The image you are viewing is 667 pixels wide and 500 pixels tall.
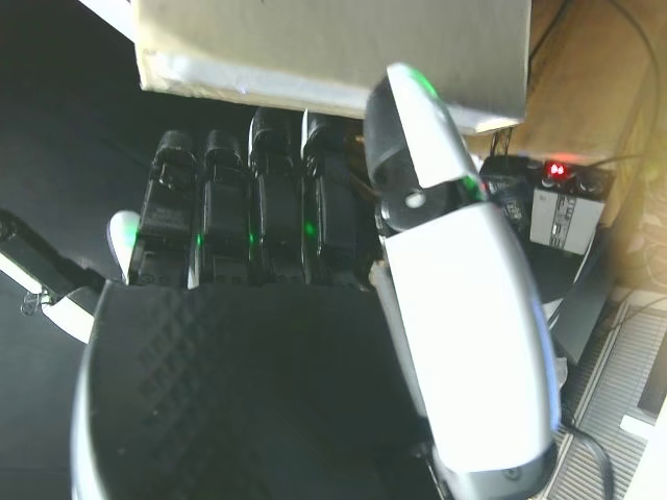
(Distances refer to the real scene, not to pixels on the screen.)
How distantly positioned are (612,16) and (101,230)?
80.7cm

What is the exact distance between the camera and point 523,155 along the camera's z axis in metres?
0.50

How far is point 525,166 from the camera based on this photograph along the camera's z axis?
1.654 feet

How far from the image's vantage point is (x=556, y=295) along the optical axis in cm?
75.2

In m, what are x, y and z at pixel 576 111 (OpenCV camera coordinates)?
(0.357, -0.229, 0.465)

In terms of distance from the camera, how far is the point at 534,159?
0.49m

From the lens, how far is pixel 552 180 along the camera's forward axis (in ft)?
1.58

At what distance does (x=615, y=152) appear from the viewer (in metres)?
0.43

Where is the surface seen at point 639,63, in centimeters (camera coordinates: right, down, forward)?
(42.7, -28.7, 42.8)

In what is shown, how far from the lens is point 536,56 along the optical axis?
1.659 feet

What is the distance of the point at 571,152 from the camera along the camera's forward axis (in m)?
0.46

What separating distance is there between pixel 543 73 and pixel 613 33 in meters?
0.10

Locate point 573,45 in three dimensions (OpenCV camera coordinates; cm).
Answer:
(36.6, -34.1, 47.6)

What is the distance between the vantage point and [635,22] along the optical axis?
0.43 m
